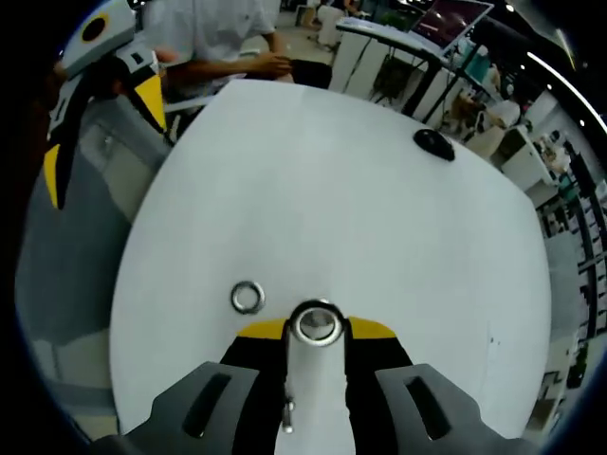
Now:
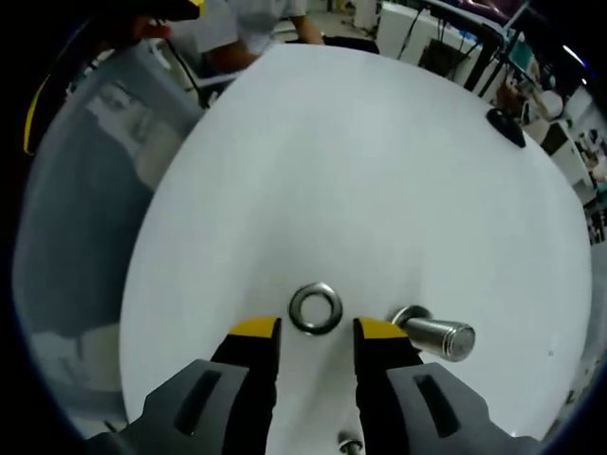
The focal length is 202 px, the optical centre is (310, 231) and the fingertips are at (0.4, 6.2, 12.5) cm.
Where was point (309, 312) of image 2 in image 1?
[241, 298]
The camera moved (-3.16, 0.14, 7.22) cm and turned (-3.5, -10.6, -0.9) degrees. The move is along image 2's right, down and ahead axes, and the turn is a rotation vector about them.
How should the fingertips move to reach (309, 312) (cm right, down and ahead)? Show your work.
In image 1: (241, 298)
Lens distortion: too large to triangulate
Depth ~ 12.8 cm
Right of the camera ~ -0.1 cm
Down from the camera ~ 5.5 cm
From the fingertips = (right, down, depth) - fingertips = (-0.1, 5.5, 12.8) - (0.4, 6.2, 12.5) = (-0.5, -0.7, 0.3) cm
Is that point where the fingertips would close? yes
